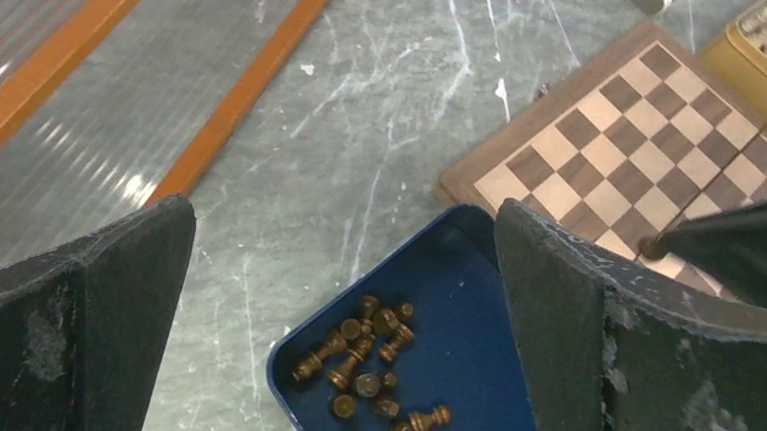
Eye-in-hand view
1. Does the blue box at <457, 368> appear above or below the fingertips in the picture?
Below.
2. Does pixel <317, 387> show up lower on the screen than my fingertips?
Yep.
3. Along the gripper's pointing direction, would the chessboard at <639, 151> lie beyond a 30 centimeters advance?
Nope.
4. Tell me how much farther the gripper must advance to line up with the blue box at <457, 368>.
3.3 centimeters.
